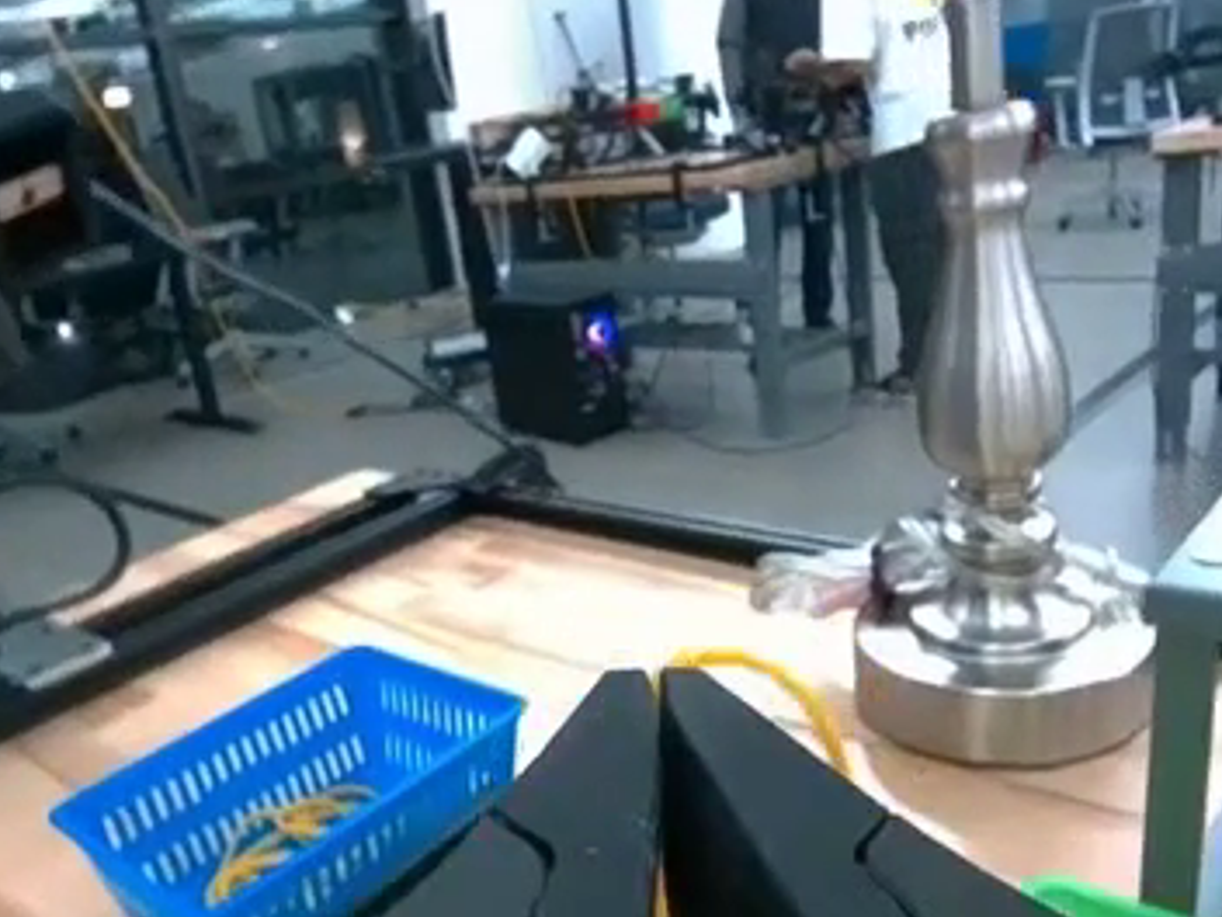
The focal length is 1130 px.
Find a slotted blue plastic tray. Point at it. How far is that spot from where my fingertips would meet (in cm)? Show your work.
Where the fingertips would meet: at (680, 731), depth ≈ 10.9 cm
Slotted blue plastic tray: at (373, 720), depth ≈ 51.0 cm
Ahead = object depth − fingertip depth = 51.0 − 10.9 = 40.1 cm
Right of the fingertips ≈ -10.0 cm
Down from the fingertips ≈ 6.3 cm
Total distance = √(ahead² + right² + down²) = √(40.1² + (-10.0)² + 6.3²) = 41.8 cm
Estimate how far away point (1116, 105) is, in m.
4.828
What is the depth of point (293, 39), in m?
5.043
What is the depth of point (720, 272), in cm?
346.5
